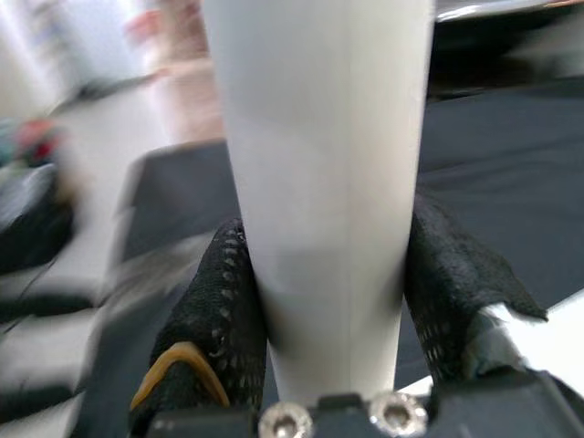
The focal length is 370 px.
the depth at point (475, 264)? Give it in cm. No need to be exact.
6
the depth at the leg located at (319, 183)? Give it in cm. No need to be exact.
6
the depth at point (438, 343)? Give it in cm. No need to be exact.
6
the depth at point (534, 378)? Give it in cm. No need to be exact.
6
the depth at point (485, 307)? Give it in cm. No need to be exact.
6
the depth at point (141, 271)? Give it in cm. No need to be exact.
30
